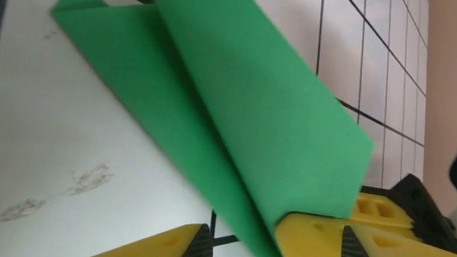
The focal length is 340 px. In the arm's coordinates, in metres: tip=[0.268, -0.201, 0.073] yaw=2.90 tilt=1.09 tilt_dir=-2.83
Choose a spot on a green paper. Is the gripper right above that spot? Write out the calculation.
Green paper: pixel (210, 79)
Going straight down, the gripper lands at: (129, 208)
Gap right in the picture ≈ 0.015 m
Gap up in the picture ≈ 0.048 m
Picture right, in the arm's axes = (cos(yaw), sin(yaw)) = (cos(2.90), sin(2.90)) = (-0.971, 0.239)
Picture up, in the arm's axes = (-sin(yaw), cos(yaw)) = (-0.239, -0.971)
Move = gap right × picture right + gap up × picture up = 0.015 × (-0.971, 0.239) + 0.048 × (-0.239, -0.971) = (-0.026, -0.043) m
New position = tip + move = (0.268, -0.201) + (-0.026, -0.043) = (0.242, -0.244) m
Distance to move = √((-0.026)² + (-0.043)²) = 0.050 m
Lined up (within 0.02 m)? 0.050 ≥ 0.02, so no
